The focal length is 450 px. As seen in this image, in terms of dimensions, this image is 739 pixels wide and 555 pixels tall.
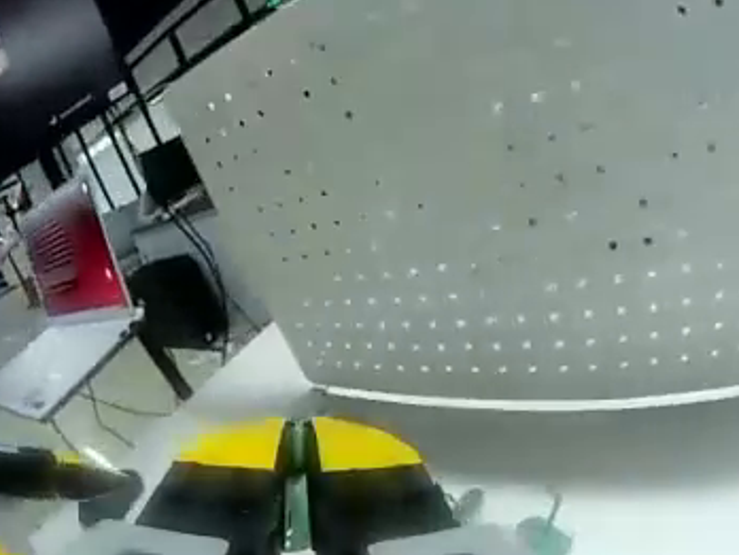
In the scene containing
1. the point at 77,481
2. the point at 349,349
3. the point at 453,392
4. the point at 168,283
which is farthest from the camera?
the point at 168,283

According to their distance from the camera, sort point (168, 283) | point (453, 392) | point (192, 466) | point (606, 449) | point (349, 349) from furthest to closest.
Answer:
point (168, 283)
point (349, 349)
point (453, 392)
point (606, 449)
point (192, 466)

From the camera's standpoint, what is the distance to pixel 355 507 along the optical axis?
0.072 m

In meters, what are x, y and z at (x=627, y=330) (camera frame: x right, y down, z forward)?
(0.189, 0.045, 0.289)

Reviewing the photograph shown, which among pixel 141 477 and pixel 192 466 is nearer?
pixel 192 466

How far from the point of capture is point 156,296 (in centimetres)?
249.6

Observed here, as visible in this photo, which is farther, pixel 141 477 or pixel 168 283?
pixel 168 283

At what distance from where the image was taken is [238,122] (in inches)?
13.83

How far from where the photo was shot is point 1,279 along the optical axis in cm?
363.0

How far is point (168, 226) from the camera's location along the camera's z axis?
259.7 cm

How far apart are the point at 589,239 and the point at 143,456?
21.73 inches

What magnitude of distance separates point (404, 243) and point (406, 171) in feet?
0.196

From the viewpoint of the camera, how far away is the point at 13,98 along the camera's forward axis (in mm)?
479

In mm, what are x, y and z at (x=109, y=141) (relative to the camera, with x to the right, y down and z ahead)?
(-3326, -1694, 4898)

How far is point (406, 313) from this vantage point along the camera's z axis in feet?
1.253

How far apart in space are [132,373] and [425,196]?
9.437 feet

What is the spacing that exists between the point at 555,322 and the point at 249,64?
305 millimetres

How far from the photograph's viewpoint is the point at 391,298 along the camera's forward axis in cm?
38.0

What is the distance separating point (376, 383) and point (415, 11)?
34.6 centimetres

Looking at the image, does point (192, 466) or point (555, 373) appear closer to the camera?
point (192, 466)

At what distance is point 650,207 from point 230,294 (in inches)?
104.01

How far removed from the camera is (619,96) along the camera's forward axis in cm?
21.2

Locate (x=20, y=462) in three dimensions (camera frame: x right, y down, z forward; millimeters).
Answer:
(-178, 110, 173)
